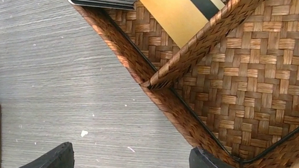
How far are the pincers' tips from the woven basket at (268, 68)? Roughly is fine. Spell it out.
Sixteen centimetres
